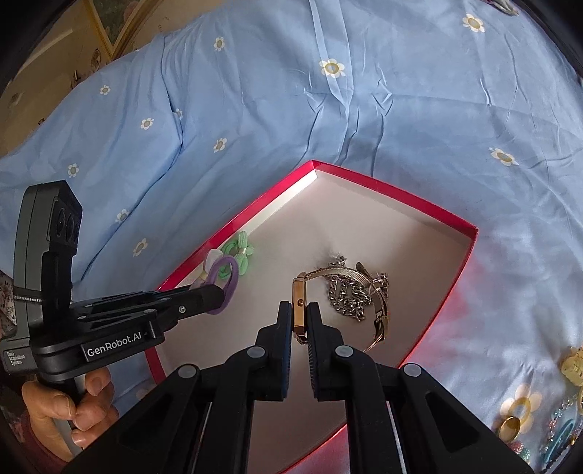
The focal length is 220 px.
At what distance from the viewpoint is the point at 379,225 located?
0.208m

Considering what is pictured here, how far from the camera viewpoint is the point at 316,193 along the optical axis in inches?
10.37

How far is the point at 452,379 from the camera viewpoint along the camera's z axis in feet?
0.350

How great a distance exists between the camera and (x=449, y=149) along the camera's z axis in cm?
22.9

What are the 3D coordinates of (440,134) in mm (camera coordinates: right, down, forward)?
(216, -172, 252)

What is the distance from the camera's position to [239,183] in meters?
0.361

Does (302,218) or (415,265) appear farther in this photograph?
(302,218)

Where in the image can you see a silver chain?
[346,295]

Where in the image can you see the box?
[455, 276]

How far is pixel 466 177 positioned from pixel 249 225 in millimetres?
262

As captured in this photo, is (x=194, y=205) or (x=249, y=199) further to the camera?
(x=194, y=205)

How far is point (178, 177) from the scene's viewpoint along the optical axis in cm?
50.1

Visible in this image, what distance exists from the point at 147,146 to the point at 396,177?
699 millimetres

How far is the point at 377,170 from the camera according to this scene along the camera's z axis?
10.14 inches

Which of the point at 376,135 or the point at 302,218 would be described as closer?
the point at 302,218

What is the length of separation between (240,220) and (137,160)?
561 mm

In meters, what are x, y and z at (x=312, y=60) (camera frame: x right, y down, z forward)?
(0.030, -0.355, 0.308)

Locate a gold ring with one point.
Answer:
[510,424]

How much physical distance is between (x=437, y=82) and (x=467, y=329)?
0.379 m

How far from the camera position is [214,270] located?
0.169 metres

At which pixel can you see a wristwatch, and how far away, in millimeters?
(302, 302), 121 millimeters
